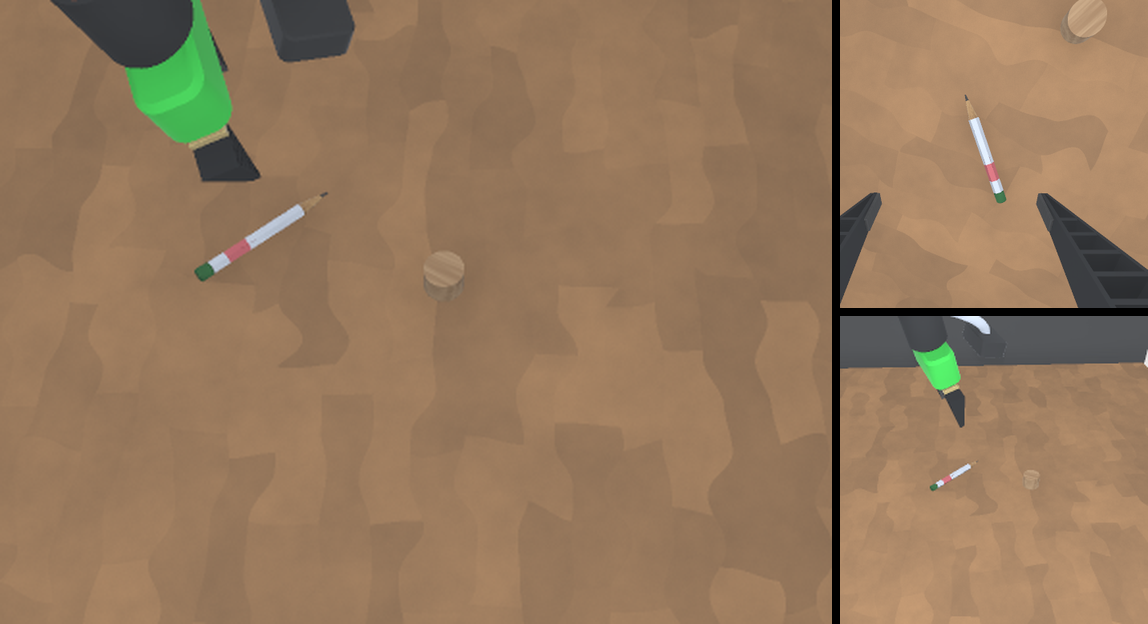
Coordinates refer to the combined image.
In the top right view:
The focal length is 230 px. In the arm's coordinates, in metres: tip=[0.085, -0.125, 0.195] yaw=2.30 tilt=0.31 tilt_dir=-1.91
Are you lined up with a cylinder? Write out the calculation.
Cylinder: pixel (1083, 21)
Where the gripper would land: (978, 148)
Error right in the image ~ 0.081 m
Error up in the image ~ 0.109 m
Image right, in the arm's axes = (cos(yaw), sin(yaw)) = (cos(2.30), sin(2.30)) = (-0.666, 0.746)
Image up, in the arm's axes = (-sin(yaw), cos(yaw)) = (-0.746, -0.666)
Move = error right * image right + error up * image up = 0.081 * (-0.666, 0.746) + 0.109 * (-0.746, -0.666) = (-0.135, -0.012) m
Target = tip + move = (0.085, -0.125) + (-0.135, -0.012) = (-0.050, -0.137) m
Length of the move = sqrt((-0.135)**2 + (-0.012)**2) = 0.136 m
Lined up (within 0.02 m)? 0.136 >= 0.02, so no
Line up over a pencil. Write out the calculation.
Pencil: pixel (985, 153)
Where the gripper would land: (978, 148)
Error right in the image ~ 0.007 m
Error up in the image ~ -0.004 m
Image right, in the arm's axes = (cos(yaw), sin(yaw)) = (cos(2.30), sin(2.30)) = (-0.666, 0.746)
Image up, in the arm's axes = (-sin(yaw), cos(yaw)) = (-0.746, -0.666)
Move = error right * image right + error up * image up = 0.007 * (-0.666, 0.746) + (-0.004) * (-0.746, -0.666) = (-0.002, 0.008) m
Target = tip + move = (0.085, -0.125) + (-0.002, 0.008) = (0.083, -0.117) m
Length of the move = sqrt((-0.002)**2 + 0.008**2) = 0.008 m
Lined up already (within 0.02 m)? 0.008 < 0.02, so yes
